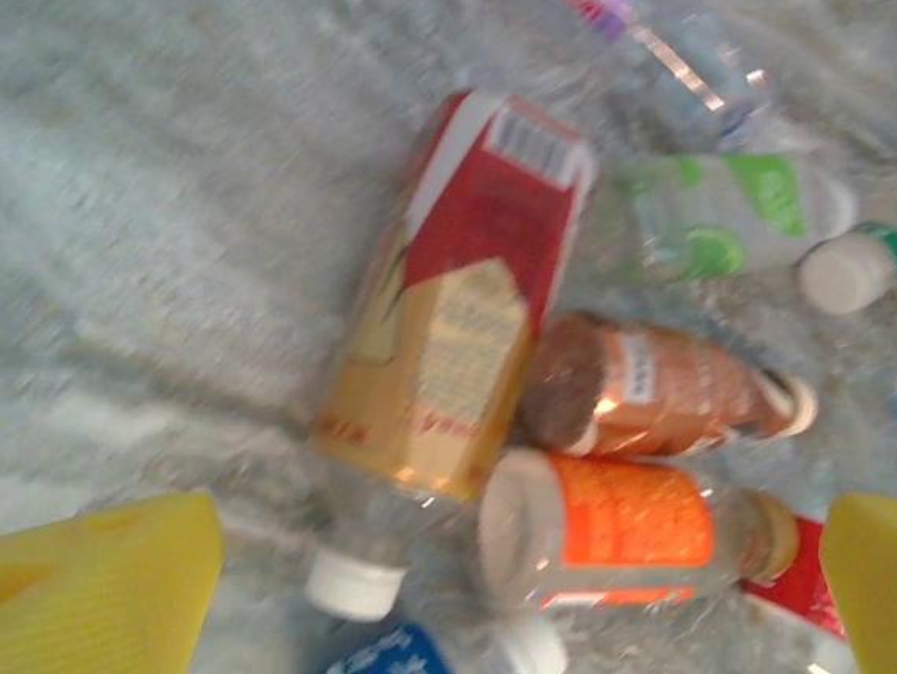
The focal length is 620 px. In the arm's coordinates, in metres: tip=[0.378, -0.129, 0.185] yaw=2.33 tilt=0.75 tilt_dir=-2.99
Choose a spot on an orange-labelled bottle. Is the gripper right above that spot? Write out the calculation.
Orange-labelled bottle: pixel (630, 533)
Going straight down, the gripper lands at: (349, 457)
Error right in the picture ≈ 0.102 m
Error up in the picture ≈ -0.032 m
Picture right, in the arm's axes = (cos(yaw), sin(yaw)) = (cos(2.33), sin(2.33)) = (-0.688, 0.725)
Picture up, in the arm's axes = (-sin(yaw), cos(yaw)) = (-0.725, -0.688)
Move = error right × picture right + error up × picture up = 0.102 × (-0.688, 0.725) + (-0.032) × (-0.725, -0.688) = (-0.047, 0.096) m
Goal = tip + move = (0.378, -0.129) + (-0.047, 0.096) = (0.331, -0.033) m
Length of the move = √((-0.047)² + 0.096²) = 0.107 m
Lined up (within 0.02 m)? 0.107 ≥ 0.02, so no
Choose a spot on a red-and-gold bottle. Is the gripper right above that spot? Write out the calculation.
Red-and-gold bottle: pixel (457, 312)
Going straight down, the gripper lands at: (349, 457)
Error right in the picture ≈ 0.031 m
Error up in the picture ≈ 0.045 m
Picture right, in the arm's axes = (cos(yaw), sin(yaw)) = (cos(2.33), sin(2.33)) = (-0.688, 0.725)
Picture up, in the arm's axes = (-sin(yaw), cos(yaw)) = (-0.725, -0.688)
Move = error right × picture right + error up × picture up = 0.031 × (-0.688, 0.725) + 0.045 × (-0.725, -0.688) = (-0.054, -0.008) m
Goal = tip + move = (0.378, -0.129) + (-0.054, -0.008) = (0.324, -0.137) m
Length of the move = √((-0.054)² + (-0.008)²) = 0.055 m
Lined up (within 0.02 m)? 0.055 ≥ 0.02, so no
